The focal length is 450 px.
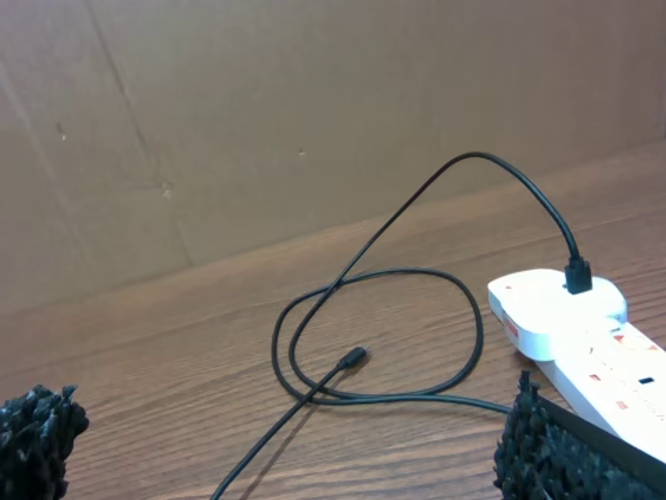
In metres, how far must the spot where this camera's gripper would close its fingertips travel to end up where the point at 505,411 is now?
0.253

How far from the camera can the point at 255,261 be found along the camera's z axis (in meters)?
0.601

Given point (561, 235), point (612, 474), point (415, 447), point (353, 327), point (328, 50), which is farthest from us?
point (328, 50)

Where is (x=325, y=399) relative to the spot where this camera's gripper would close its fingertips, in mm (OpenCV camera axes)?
(2, 80, 253)

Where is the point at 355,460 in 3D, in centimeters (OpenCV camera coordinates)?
(1.4, 13.8, 29.9)

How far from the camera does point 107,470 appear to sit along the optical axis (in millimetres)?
334

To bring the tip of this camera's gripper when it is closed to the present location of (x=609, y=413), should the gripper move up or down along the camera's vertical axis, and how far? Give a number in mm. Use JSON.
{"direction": "down", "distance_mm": 57}

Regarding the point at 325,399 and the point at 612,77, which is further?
the point at 612,77

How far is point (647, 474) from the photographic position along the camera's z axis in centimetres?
6.5

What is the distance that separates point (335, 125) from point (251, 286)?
232 millimetres

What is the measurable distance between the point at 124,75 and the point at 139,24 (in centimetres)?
6.3

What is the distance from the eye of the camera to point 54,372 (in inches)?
18.59

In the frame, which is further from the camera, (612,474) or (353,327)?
(353,327)

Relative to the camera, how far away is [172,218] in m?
0.611

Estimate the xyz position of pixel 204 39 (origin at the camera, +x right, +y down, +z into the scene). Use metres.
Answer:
(-0.154, -0.252, 0.523)

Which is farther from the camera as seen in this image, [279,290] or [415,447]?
[279,290]

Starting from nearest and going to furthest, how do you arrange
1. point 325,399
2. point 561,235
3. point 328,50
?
point 325,399
point 561,235
point 328,50

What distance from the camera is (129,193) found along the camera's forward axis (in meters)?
0.590

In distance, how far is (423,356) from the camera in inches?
14.60

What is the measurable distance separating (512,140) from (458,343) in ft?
1.157

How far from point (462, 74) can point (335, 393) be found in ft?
1.406

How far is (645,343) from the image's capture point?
0.290 m

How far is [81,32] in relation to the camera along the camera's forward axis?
50.4 cm

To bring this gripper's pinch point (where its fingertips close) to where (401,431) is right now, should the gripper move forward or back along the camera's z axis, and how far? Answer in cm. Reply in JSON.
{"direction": "forward", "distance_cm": 21.7}

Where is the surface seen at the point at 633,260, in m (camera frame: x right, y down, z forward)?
(0.262, 0.009, 0.418)

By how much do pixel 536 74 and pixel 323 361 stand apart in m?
0.453

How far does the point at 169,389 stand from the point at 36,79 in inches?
16.46
